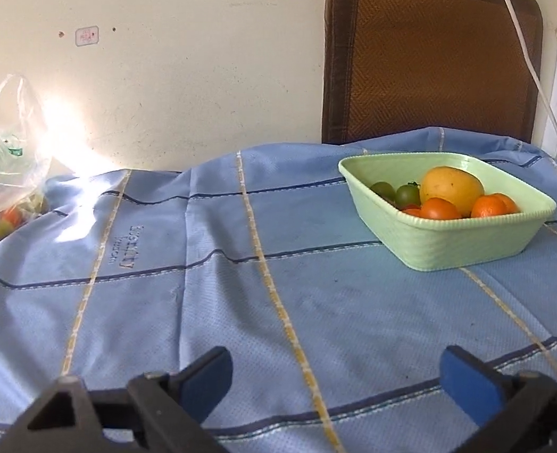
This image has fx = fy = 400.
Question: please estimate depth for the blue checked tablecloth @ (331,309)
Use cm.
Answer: 26.5

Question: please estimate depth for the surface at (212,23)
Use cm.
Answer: 46.1

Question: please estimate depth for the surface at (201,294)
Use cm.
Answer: 28.1

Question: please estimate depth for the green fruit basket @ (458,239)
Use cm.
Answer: 27.5

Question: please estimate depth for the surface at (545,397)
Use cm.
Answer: 6.9

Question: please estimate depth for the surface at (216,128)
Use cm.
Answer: 52.9

